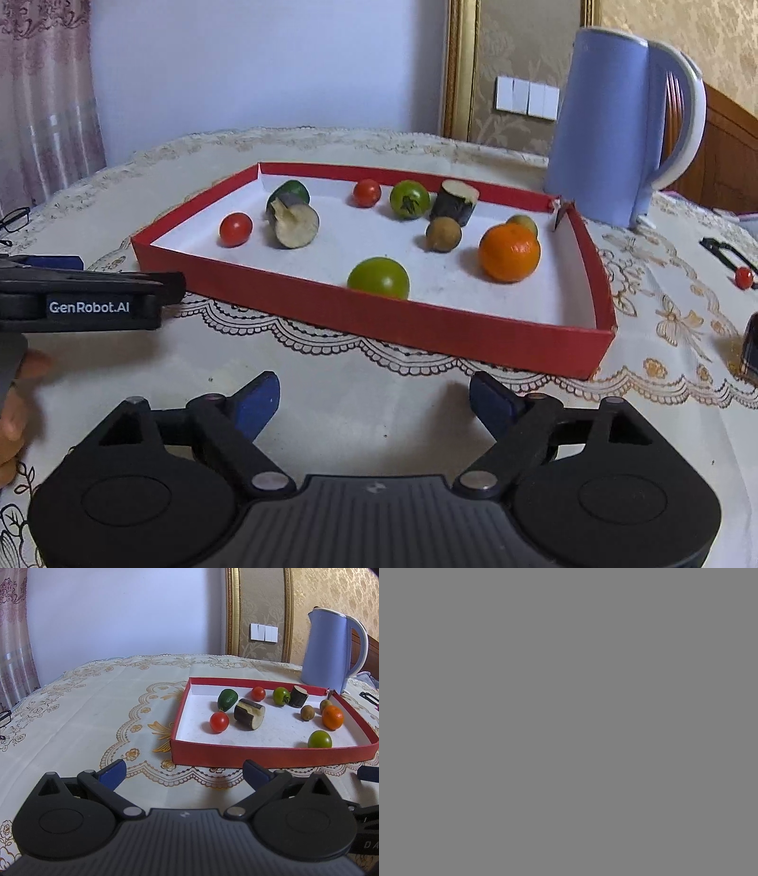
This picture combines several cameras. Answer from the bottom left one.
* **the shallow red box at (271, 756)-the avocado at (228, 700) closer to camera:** the shallow red box
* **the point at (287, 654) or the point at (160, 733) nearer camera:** the point at (160, 733)
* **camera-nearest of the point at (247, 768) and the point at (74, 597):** the point at (247, 768)
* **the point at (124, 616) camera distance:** 80 centimeters
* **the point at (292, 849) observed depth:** 3 centimeters
